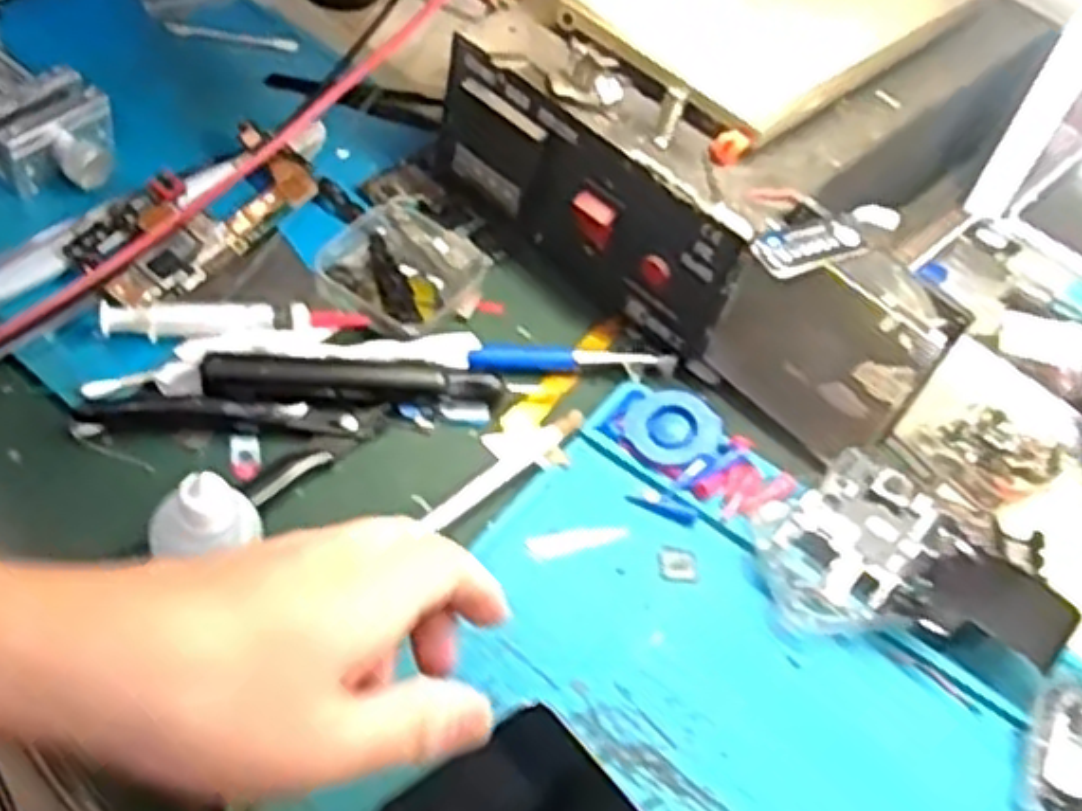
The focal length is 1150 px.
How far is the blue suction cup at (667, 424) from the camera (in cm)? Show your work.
Edges: (621, 430), (724, 430)
Real size ≈ 4.2 cm
Size in the image = 724 - 621 = 103 px
Distance = focal length · real size / size in the image = 1150 · 4.2 / 103 = 46.9 cm
